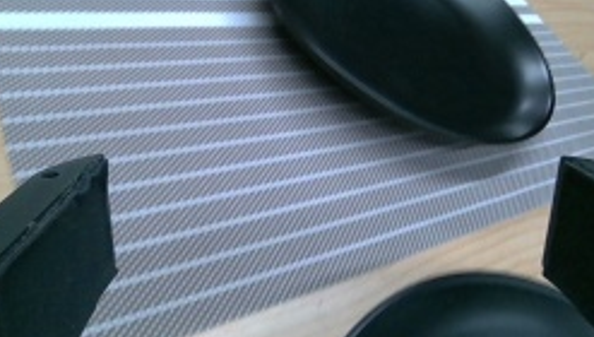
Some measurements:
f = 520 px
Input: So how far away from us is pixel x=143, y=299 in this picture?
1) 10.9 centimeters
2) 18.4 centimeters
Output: 2) 18.4 centimeters
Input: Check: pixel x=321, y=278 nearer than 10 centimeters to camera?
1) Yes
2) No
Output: 2) No
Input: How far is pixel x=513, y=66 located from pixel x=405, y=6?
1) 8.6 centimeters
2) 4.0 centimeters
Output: 1) 8.6 centimeters
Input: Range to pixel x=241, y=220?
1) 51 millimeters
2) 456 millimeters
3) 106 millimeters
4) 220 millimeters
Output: 4) 220 millimeters
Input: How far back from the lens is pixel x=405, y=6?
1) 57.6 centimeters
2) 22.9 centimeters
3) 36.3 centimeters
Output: 3) 36.3 centimeters
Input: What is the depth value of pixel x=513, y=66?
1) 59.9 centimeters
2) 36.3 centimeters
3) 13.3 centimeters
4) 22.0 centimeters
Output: 2) 36.3 centimeters
